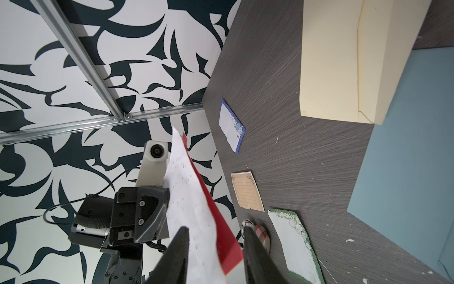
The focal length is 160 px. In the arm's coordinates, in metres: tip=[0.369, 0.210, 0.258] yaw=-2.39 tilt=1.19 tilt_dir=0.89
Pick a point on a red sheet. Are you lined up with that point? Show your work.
Red sheet: pixel (208, 209)
Going straight down, the gripper lands at: (428, 145)
Gap right in the image ≈ -0.020 m
Gap up in the image ≈ -0.003 m
Image right, in the arm's axes = (cos(yaw), sin(yaw)) = (cos(-2.39), sin(-2.39)) = (-0.731, -0.683)
Image up, in the arm's axes = (-sin(yaw), cos(yaw)) = (0.683, -0.731)
Move = gap right × image right + gap up × image up = -0.020 × (-0.731, -0.683) + (-0.003) × (0.683, -0.731) = (0.013, 0.016) m
New position = tip + move = (0.369, 0.210) + (0.013, 0.016) = (0.382, 0.226) m
Distance to move = √(0.013² + 0.016²) = 0.021 m
Lined up (within 0.02 m)? 0.021 ≥ 0.02, so no
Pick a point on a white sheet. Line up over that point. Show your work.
White sheet: pixel (188, 197)
Going straight down, the gripper lands at: (428, 145)
Gap right in the image ≈ -0.045 m
Gap up in the image ≈ -0.016 m
Image right, in the arm's axes = (cos(yaw), sin(yaw)) = (cos(-2.39), sin(-2.39)) = (-0.731, -0.683)
Image up, in the arm's axes = (-sin(yaw), cos(yaw)) = (0.683, -0.731)
Move = gap right × image right + gap up × image up = -0.045 × (-0.731, -0.683) + (-0.016) × (0.683, -0.731) = (0.022, 0.042) m
New position = tip + move = (0.369, 0.210) + (0.022, 0.042) = (0.391, 0.252) m
Distance to move = √(0.022² + 0.042²) = 0.047 m
Already lined up (within 0.02 m)? 0.047 ≥ 0.02, so no
